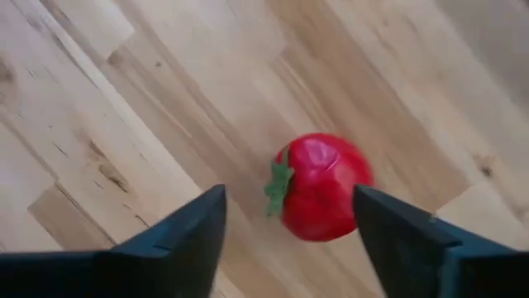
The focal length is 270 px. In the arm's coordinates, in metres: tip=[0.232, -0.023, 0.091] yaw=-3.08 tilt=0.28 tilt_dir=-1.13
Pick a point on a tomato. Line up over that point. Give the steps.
Tomato: at (321, 188)
Spot straight below the gripper: (296, 176)
Offset right in the image ≈ 0.014 m
Offset up in the image ≈ -0.006 m
Image right, in the arm's axes = (cos(yaw), sin(yaw)) = (cos(-3.08), sin(-3.08)) = (-0.998, -0.062)
Image up, in the arm's axes = (-sin(yaw), cos(yaw)) = (0.062, -0.998)
Move = offset right * image right + offset up * image up = 0.014 * (-0.998, -0.062) + (-0.006) * (0.062, -0.998) = (-0.014, 0.005) m
New position = tip + move = (0.232, -0.023) + (-0.014, 0.005) = (0.218, -0.018) m
Length of the move = sqrt((-0.014)^2 + 0.005^2) = 0.015 m
Lined up already (within 0.02 m)? 0.015 < 0.02, so yes
